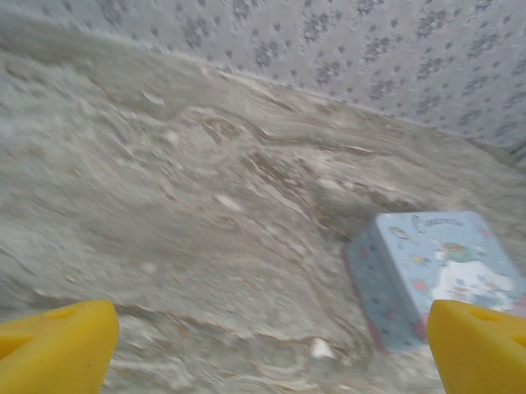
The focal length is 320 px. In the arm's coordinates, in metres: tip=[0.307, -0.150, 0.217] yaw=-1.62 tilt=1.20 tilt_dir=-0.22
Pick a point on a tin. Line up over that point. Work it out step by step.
Tin: pixel (436, 275)
Where the gripper would land: below the picture
Error right in the picture: about 0.231 m
Error up in the picture: about 0.114 m
Picture right, in the arm's axes = (cos(yaw), sin(yaw)) = (cos(-1.62), sin(-1.62)) = (-0.049, -0.999)
Picture up, in the arm's axes = (-sin(yaw), cos(yaw)) = (0.999, -0.049)
Move = error right * picture right + error up * picture up = 0.231 * (-0.049, -0.999) + 0.114 * (0.999, -0.049) = (0.103, -0.236) m
Target = tip + move = (0.307, -0.150) + (0.103, -0.236) = (0.410, -0.386) m
Length of the move = sqrt(0.103^2 + (-0.236)^2) = 0.257 m
Lined up to begin with (within 0.02 m)? 0.257 >= 0.02, so no
